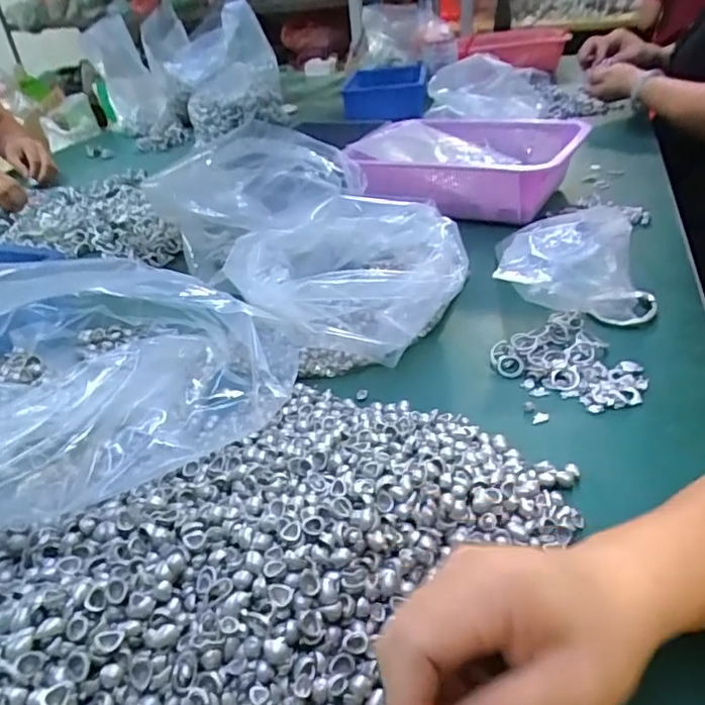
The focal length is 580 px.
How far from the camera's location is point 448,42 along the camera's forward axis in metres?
1.237

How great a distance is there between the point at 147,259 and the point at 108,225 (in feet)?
0.429

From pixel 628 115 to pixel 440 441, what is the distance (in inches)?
33.05

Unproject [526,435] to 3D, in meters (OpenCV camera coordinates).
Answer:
(0.124, 0.059, 0.413)

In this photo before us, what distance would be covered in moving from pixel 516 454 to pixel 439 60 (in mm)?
1157

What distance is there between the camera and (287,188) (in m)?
0.678

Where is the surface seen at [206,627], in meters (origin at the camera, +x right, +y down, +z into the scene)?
(-0.069, 0.129, 0.272)

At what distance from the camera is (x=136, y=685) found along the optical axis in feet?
0.827

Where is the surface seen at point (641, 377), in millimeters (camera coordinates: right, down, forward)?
(223, 19, 447)

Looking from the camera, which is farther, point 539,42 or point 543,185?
point 539,42

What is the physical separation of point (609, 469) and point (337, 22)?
222.6 cm

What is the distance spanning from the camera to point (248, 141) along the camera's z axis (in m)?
0.727

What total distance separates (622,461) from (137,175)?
982mm

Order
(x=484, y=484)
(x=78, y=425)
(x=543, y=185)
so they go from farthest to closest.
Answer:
(x=543, y=185) > (x=78, y=425) > (x=484, y=484)

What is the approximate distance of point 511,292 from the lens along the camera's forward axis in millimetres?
563

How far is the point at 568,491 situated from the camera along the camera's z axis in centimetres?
36.8

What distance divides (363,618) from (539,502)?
132 millimetres

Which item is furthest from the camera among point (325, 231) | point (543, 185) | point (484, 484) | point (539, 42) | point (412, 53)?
point (412, 53)

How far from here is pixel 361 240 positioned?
23.31 inches

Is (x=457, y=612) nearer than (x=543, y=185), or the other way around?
(x=457, y=612)

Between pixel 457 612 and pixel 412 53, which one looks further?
pixel 412 53

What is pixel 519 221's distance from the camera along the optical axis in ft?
2.314

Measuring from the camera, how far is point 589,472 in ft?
1.230
